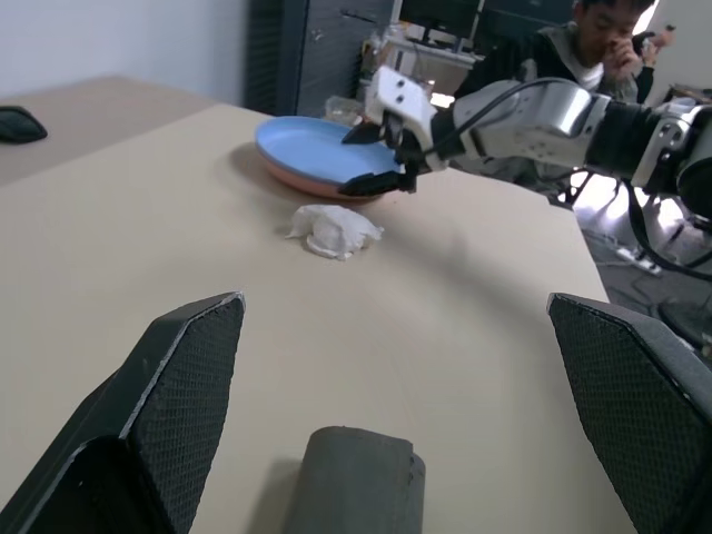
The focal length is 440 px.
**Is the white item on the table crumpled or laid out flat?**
It is crumpled up.

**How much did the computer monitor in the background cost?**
Can't tell from the photo.

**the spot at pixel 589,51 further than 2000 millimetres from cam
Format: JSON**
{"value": false}

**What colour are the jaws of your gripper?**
The jaws of your gripper are black.

